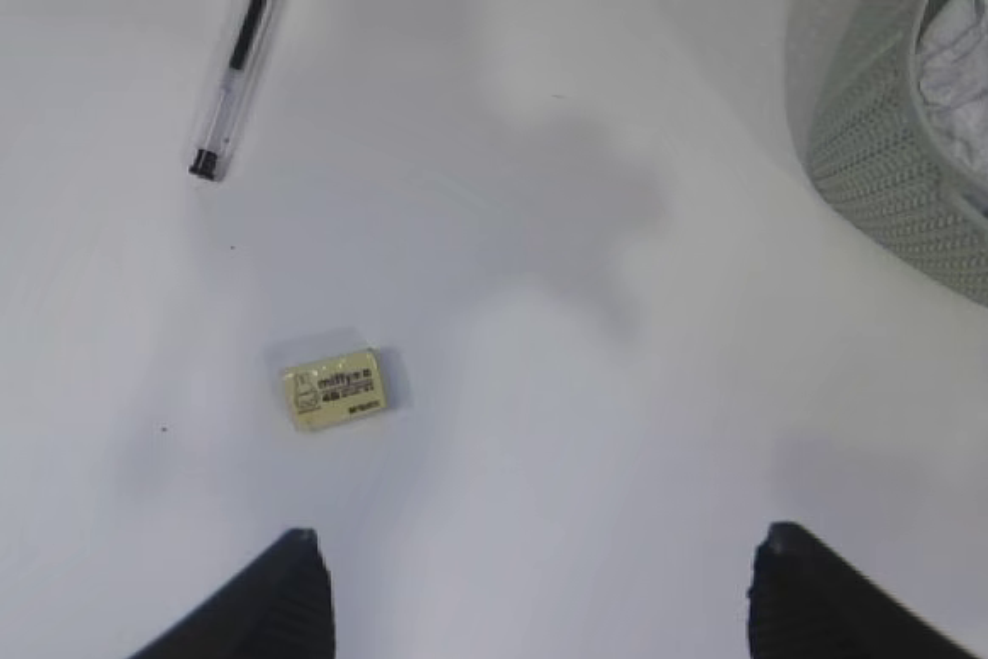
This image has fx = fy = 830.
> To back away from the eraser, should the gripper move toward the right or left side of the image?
Right.
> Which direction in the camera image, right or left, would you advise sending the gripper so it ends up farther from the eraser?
Right.
